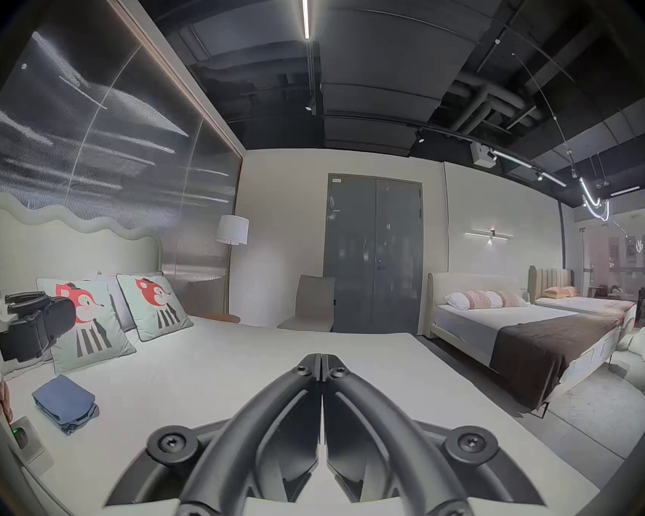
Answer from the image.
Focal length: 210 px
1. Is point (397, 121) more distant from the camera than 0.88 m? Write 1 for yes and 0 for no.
1
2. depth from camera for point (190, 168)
The distance from the camera to point (190, 168) comes out to 1.86 m.
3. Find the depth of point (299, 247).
The camera sees point (299, 247) at a depth of 2.96 m.
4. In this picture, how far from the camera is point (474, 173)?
Point (474, 173) lies at roughly 2.95 m from the camera.
